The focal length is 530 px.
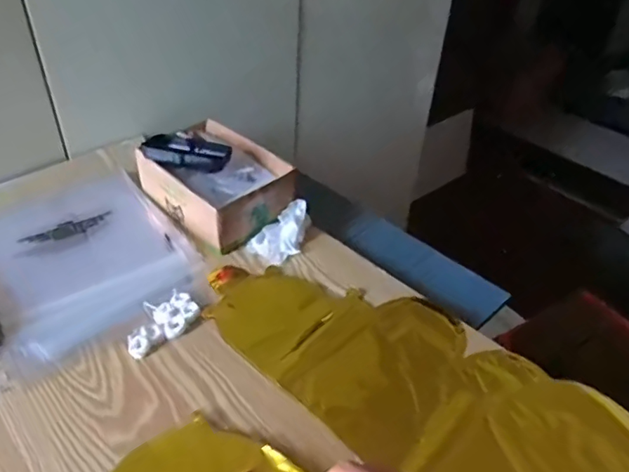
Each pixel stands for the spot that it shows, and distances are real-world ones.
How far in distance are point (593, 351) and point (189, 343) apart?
0.70 meters

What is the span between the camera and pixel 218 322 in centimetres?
54.6

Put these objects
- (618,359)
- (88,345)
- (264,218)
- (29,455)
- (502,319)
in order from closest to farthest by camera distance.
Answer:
1. (29,455)
2. (88,345)
3. (264,218)
4. (618,359)
5. (502,319)

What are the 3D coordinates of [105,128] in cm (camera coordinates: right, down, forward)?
(-34.8, -17.8, 86.2)

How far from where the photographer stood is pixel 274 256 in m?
0.63

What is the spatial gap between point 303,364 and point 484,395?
0.17 meters

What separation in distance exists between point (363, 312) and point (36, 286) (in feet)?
1.19

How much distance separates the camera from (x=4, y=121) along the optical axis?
0.71 metres

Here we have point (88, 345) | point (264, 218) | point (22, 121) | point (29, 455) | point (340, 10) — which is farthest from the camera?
point (340, 10)

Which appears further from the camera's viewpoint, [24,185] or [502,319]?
[502,319]

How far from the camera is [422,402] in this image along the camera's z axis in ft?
1.64

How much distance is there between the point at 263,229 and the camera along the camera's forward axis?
0.65 metres

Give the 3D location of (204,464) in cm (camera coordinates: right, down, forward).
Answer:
(-8.8, 18.2, 41.7)

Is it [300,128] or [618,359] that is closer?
[618,359]

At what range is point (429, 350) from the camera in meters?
0.53

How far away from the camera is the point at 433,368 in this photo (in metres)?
0.52

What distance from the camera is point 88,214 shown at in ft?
2.20

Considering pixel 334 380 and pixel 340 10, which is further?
pixel 340 10

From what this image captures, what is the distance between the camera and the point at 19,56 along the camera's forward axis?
0.69m

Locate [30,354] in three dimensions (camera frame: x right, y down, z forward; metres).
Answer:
(-0.277, 0.116, 0.501)

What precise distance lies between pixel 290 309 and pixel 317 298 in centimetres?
3.3

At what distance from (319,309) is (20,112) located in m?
0.51

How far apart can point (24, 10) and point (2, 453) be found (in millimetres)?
548
